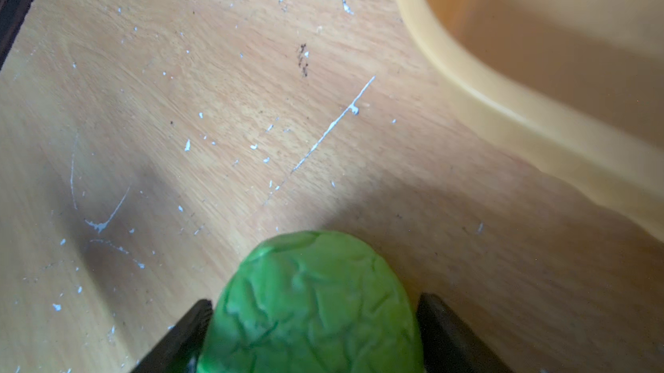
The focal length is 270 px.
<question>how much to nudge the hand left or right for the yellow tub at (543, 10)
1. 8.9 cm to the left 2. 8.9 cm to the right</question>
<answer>2</answer>
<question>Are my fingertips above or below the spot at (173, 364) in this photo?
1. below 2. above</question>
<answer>2</answer>
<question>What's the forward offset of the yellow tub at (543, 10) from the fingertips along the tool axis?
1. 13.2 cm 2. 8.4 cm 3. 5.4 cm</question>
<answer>3</answer>
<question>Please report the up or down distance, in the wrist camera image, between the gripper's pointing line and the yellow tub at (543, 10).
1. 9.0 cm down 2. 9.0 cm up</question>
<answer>2</answer>
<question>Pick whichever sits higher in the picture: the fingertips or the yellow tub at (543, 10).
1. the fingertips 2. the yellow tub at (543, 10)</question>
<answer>2</answer>
